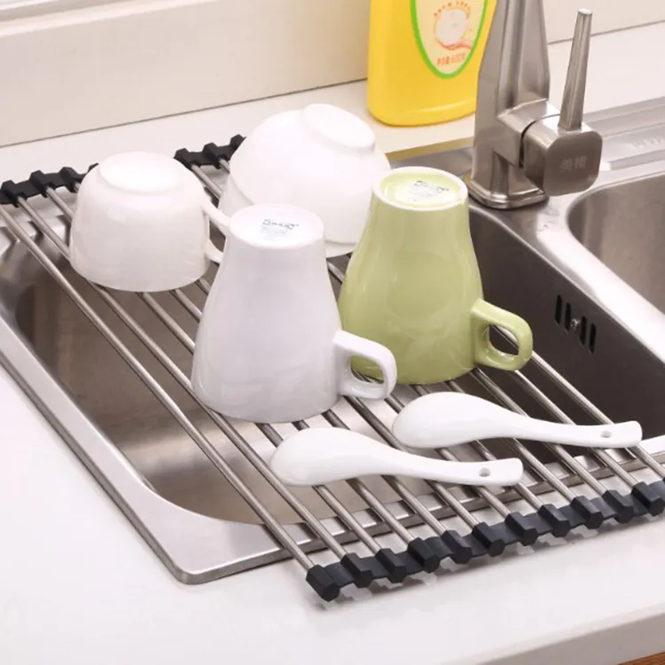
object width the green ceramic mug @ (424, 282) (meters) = 0.080
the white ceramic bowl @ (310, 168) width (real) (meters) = 0.095
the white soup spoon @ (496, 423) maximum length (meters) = 0.131
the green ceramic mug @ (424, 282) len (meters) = 0.121
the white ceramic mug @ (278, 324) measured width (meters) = 0.101
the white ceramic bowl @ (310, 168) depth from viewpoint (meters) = 1.286
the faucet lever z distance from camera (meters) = 1.307
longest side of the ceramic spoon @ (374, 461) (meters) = 0.129
